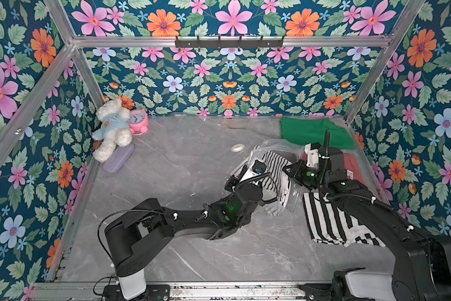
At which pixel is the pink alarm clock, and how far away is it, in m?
(139, 119), 1.188 m
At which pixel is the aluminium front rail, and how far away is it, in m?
(77, 297), 0.768 m
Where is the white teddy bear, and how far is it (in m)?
(114, 129), 1.078 m
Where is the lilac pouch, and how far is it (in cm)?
(120, 155), 104.5 cm
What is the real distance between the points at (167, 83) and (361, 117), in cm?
90.9
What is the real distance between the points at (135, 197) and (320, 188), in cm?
66.2
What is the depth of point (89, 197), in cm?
97.7
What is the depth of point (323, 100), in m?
1.196
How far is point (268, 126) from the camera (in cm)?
119.2
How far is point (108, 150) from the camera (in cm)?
103.7
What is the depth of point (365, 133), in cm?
114.6
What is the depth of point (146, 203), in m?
0.500
